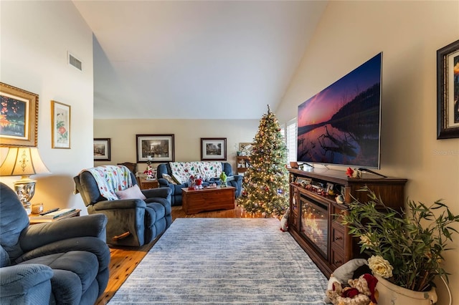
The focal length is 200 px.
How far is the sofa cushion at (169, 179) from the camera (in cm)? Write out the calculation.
Edges: (162, 173), (176, 184)
Actual size across the line of sight ≈ 48.0 cm
Size in the image = sqrt((176 - 162)^2 + (184 - 173)^2) = 18 px
Distance from the camera = focal length * actual size / size in the image = 200 * 48.0 / 18 = 533.3 cm
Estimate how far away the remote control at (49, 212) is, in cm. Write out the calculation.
Edges: (40, 215), (59, 208)
Actual size across the line of sight ≈ 22.4 cm
Size in the image = sqrt((59 - 40)^2 + (215 - 208)^2) = 20 px
Distance from the camera = focal length * actual size / size in the image = 200 * 22.4 / 20 = 224.0 cm
